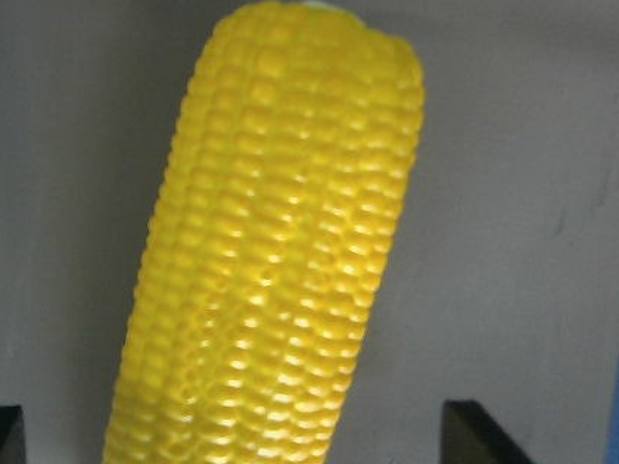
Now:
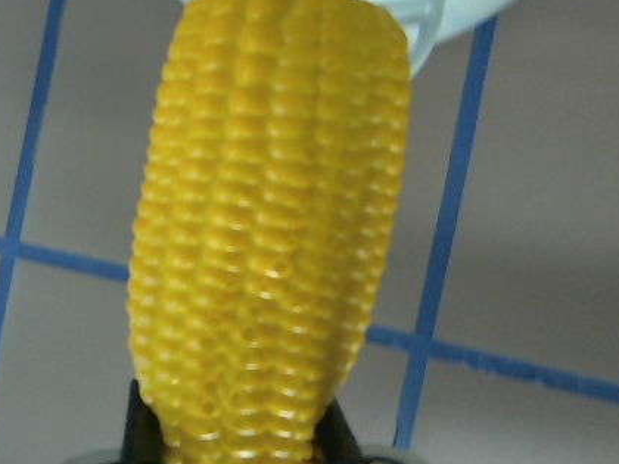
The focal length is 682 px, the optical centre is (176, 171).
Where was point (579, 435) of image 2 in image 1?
out of view
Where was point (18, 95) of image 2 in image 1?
out of view
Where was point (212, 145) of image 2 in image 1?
moved
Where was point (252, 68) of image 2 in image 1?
moved
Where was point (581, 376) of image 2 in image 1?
out of view
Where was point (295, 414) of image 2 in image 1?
moved
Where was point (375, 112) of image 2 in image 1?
moved
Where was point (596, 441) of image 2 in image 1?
out of view
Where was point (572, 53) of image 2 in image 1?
out of view
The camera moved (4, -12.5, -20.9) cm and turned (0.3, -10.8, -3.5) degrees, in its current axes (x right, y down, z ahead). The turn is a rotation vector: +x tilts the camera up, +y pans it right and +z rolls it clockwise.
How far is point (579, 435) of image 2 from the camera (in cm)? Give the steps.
In image 1: out of view, so can't triangulate
Depth by eye ≈ 34.8 cm
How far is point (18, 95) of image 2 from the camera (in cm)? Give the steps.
In image 1: out of view, so can't triangulate
Depth by eye ≈ 39.5 cm
